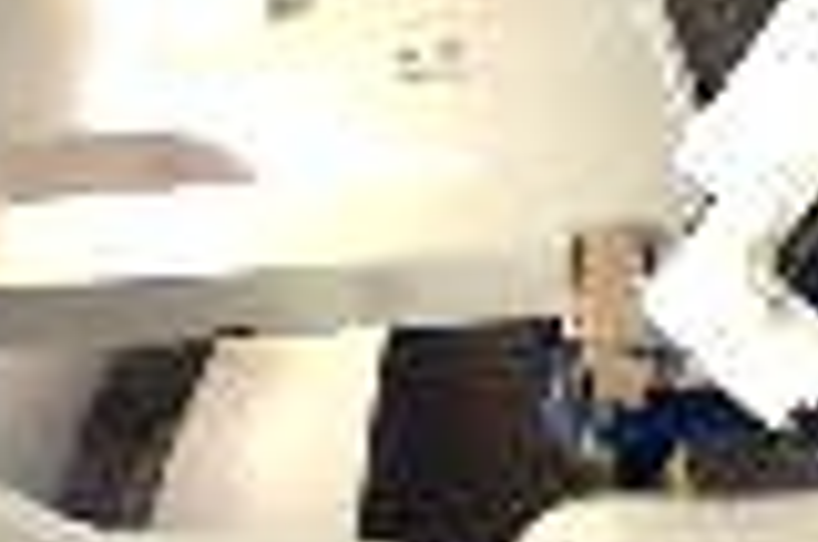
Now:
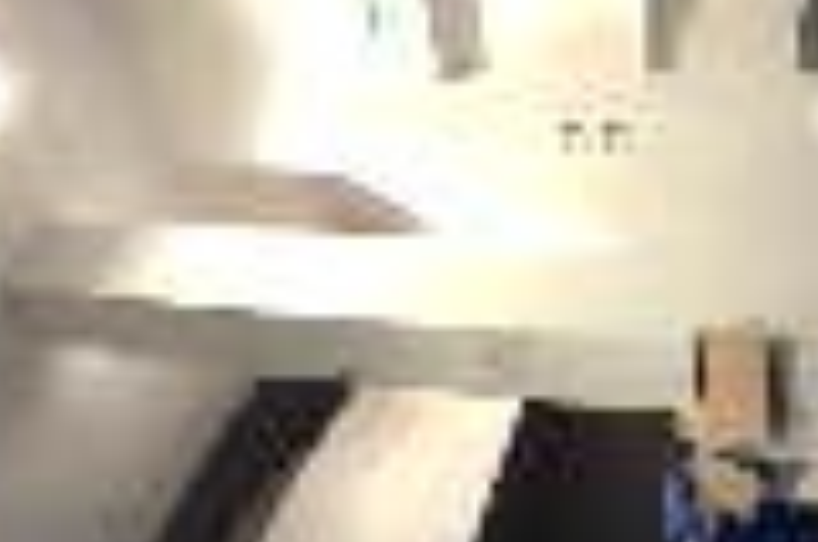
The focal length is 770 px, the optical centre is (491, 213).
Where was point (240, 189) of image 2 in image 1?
[71, 161]
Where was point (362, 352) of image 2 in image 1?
[226, 305]
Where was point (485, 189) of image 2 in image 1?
[325, 126]
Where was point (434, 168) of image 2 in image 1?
[270, 112]
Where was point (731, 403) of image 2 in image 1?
[610, 296]
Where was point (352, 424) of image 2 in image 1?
[217, 384]
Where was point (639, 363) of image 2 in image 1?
[502, 277]
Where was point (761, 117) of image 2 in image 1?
[593, 26]
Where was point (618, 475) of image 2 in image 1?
[493, 393]
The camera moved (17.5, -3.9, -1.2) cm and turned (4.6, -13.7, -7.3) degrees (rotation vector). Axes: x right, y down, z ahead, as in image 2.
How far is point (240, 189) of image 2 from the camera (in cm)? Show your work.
Same point in image 1: (71, 161)
Lens distortion: too large to triangulate
Depth by eye ≈ 438.0 cm
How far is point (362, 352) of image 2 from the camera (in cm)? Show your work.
Same point in image 1: (226, 305)
Lens distortion: too large to triangulate
Depth by eye ≈ 305.8 cm
